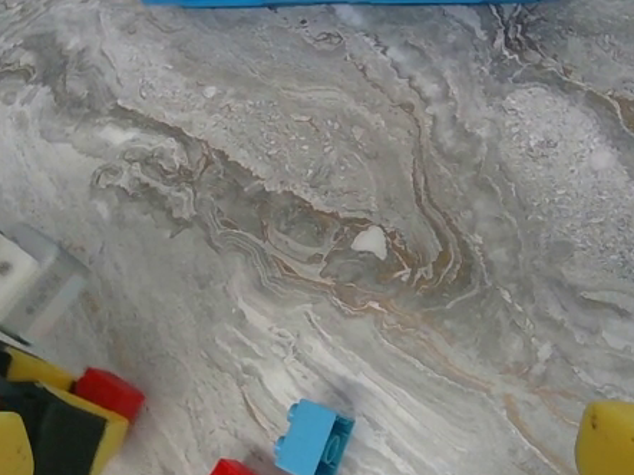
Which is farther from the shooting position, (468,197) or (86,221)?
(86,221)

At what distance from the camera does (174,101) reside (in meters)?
0.417

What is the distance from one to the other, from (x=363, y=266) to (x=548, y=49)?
0.554ft

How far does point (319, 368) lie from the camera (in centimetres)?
29.8

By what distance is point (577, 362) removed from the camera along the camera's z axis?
0.853 feet

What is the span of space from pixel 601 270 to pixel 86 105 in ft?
1.283

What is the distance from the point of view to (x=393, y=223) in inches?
12.53

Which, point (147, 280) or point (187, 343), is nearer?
point (187, 343)

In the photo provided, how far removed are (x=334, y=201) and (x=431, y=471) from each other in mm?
155

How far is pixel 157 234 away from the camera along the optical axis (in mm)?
371

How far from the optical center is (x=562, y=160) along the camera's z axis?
0.300 metres

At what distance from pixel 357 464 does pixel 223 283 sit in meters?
0.129

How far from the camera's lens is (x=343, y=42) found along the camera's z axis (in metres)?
0.385

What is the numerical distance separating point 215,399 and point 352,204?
0.135 m

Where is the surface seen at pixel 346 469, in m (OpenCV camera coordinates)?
(0.014, 0.112, 0.274)

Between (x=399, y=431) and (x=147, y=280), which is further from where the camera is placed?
(x=147, y=280)

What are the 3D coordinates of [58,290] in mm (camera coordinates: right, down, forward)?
(-115, 24, 244)

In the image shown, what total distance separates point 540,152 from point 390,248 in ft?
0.315

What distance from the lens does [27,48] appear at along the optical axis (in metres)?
0.513

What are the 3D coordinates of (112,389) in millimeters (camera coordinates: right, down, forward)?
(-110, 82, 299)

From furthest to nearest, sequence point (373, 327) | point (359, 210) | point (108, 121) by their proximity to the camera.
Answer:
point (108, 121) → point (359, 210) → point (373, 327)

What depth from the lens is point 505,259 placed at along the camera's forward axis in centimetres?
29.0

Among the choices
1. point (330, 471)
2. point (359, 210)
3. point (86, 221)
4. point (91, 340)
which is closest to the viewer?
point (330, 471)
